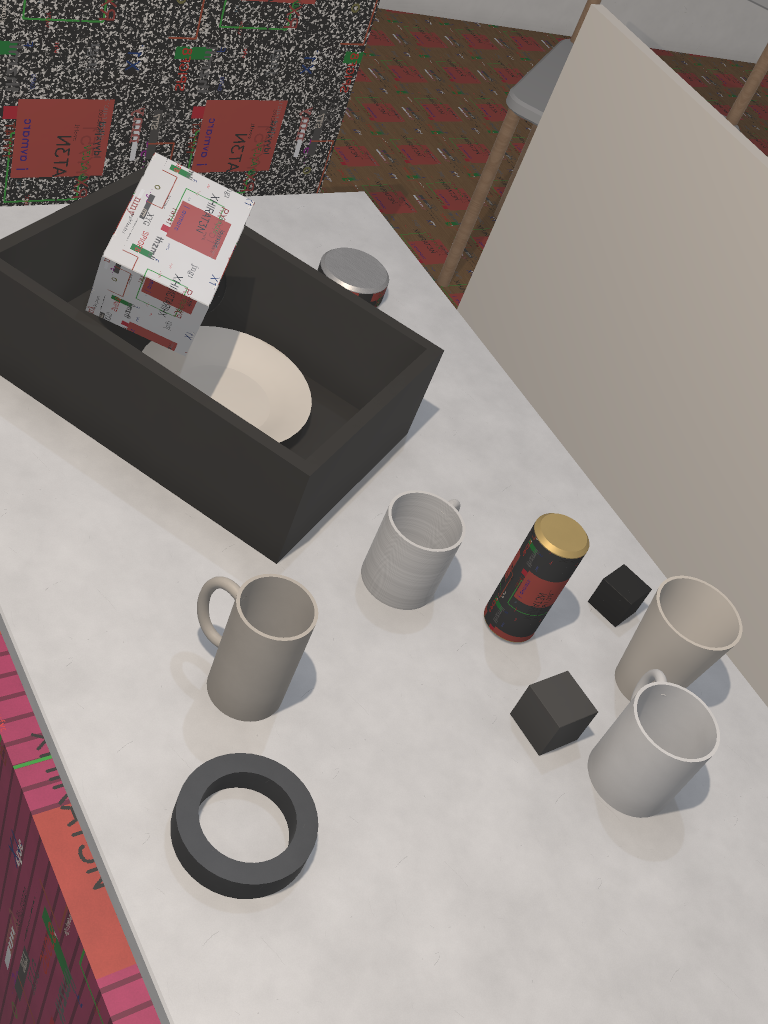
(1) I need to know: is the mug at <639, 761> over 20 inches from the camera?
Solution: yep
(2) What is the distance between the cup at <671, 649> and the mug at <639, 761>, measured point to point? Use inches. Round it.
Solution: 5
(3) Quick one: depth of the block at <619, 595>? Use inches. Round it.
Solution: 47
